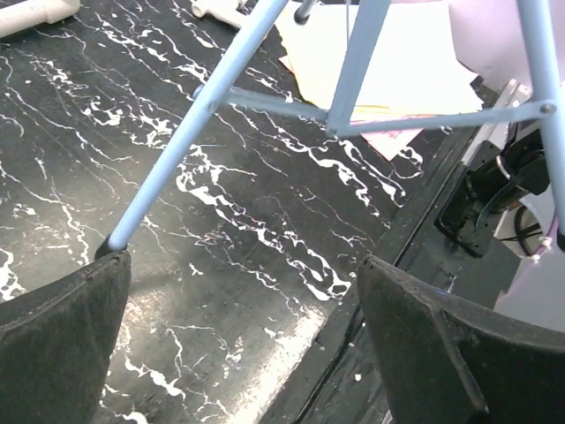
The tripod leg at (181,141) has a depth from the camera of 23 cm.
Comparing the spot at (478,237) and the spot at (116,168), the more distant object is the spot at (478,237).
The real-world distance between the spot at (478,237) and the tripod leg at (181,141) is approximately 41 cm.
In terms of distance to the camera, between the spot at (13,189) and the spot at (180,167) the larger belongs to the spot at (180,167).
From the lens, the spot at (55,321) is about 9 cm away.
